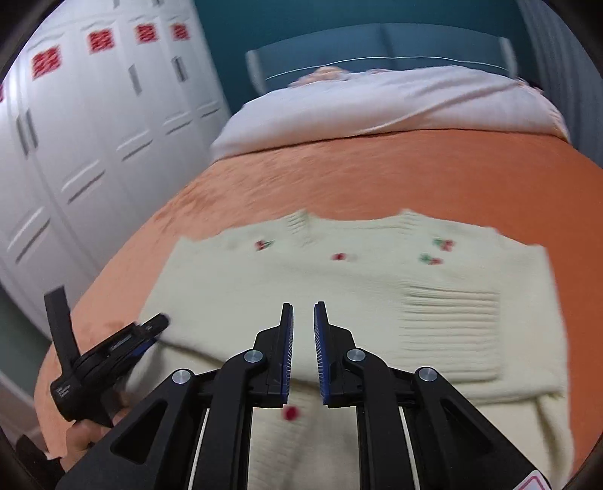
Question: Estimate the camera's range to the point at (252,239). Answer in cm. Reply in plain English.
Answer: The point at (252,239) sits 33.9 cm from the camera.

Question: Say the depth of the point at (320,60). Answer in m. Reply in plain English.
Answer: Measured from the camera, the point at (320,60) is 1.115 m away.

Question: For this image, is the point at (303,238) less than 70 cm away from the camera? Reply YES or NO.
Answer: YES

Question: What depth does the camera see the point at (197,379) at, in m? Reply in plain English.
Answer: The point at (197,379) appears at a camera distance of 0.062 m.

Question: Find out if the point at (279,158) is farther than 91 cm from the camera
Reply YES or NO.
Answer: NO

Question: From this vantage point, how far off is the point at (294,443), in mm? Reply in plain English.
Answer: Looking through the camera, the point at (294,443) is about 128 mm away.

